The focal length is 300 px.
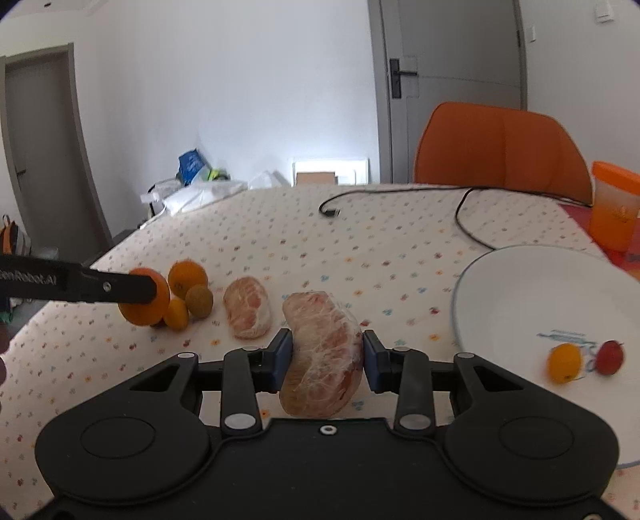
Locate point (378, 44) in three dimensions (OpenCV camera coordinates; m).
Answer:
(0.270, -1.201, 1.290)

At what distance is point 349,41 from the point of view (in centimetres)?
133.2

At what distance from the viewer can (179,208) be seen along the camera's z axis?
1.621ft

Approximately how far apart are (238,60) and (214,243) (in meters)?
1.726

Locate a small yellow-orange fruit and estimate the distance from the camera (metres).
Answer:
(564,362), 0.132 metres

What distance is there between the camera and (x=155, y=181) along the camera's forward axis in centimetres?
206.3

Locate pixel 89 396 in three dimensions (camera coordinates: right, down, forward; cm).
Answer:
(-19.0, 10.5, 16.2)

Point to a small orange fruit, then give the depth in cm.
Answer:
[177,314], 22.5 cm

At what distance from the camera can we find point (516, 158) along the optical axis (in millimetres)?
613

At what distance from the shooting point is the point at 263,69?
4.940ft

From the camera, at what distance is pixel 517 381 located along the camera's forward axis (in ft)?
0.217

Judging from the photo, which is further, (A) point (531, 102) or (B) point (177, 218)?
(A) point (531, 102)

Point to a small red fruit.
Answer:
(609, 356)

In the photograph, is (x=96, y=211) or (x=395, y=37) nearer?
(x=395, y=37)

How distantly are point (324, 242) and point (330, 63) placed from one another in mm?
1551

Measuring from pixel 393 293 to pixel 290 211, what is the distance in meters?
0.251

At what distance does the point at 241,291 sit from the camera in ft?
0.794

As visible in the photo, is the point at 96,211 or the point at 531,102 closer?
the point at 531,102

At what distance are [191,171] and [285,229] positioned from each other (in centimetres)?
165.2

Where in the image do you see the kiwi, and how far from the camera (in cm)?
(199, 300), 23.4 cm

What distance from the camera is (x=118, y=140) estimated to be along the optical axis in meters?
1.920

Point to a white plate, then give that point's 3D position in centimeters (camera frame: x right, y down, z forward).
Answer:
(532, 292), at (16.9, 2.3, 20.6)
